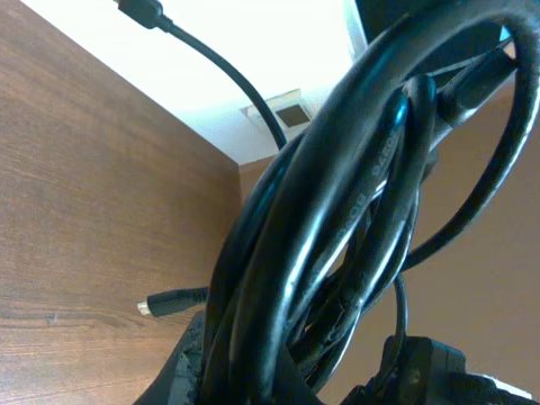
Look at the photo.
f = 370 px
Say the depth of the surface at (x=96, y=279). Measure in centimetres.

I'd say 48.4 cm.

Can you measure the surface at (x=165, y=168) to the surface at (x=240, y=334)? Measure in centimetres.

Close to 66.2 cm.

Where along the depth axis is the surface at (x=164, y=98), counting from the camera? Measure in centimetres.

69.8 cm or so.

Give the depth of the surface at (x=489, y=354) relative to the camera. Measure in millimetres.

687 mm or so.

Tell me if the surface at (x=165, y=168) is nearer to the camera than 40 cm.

no

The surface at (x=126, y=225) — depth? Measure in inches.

It's about 22.1 in away.

